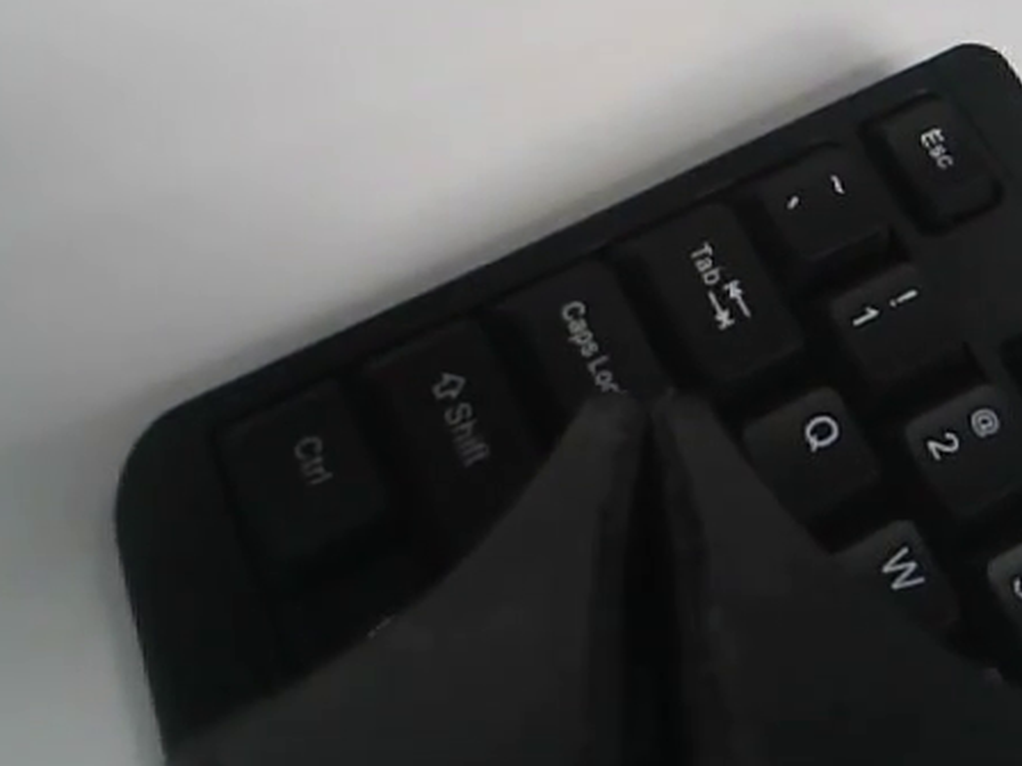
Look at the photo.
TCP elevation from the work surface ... 0.04 m
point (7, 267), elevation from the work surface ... 0.00 m
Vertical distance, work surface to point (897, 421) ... 0.02 m
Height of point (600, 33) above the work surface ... 0.00 m
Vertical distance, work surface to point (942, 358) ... 0.02 m
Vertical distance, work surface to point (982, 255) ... 0.02 m
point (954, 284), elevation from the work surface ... 0.02 m
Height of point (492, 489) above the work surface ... 0.02 m
